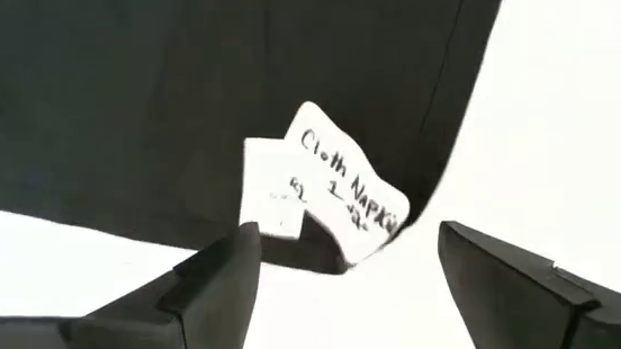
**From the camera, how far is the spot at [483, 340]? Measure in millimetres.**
83 mm.

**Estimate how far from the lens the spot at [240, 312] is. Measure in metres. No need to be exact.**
The depth is 0.09 m.

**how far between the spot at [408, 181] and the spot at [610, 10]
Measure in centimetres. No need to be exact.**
Roughly 10 cm.

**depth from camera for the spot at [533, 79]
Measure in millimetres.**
144 mm or so.

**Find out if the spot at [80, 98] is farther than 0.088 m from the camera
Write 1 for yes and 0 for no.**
1

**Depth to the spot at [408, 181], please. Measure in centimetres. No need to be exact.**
Approximately 15 cm.

